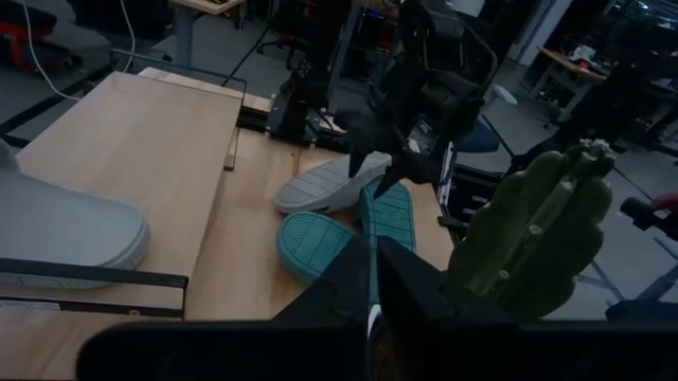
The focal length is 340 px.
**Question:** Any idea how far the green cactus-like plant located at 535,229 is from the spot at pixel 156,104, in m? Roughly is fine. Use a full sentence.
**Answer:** The estimated distance from the spot at pixel 156,104 to the green cactus-like plant located at 535,229 is 0.5m.

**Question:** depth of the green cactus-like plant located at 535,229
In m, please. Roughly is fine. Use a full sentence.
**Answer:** Looking through the camera, the green cactus-like plant located at 535,229 is about 0.2m away.

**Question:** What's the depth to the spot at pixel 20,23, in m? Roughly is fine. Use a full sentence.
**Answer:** The range from the camera to the spot at pixel 20,23 is 2.0m.

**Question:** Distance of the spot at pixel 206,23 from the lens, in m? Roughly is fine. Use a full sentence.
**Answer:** The distance between the lens and the spot at pixel 206,23 is 3.8m.

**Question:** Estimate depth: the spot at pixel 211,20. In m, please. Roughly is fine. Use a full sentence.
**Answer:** The spot at pixel 211,20 appears at a camera distance of 3.9m.

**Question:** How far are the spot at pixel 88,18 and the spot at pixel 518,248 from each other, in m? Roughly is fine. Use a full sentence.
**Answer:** The direct distance between the spot at pixel 88,18 and the spot at pixel 518,248 works out to 2.8m.

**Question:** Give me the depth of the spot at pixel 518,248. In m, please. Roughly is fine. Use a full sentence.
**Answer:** Measured from the camera, the spot at pixel 518,248 is 0.2m away.

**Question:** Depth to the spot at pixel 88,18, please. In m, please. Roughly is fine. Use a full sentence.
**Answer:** Measured from the camera, the spot at pixel 88,18 is 2.1m away.

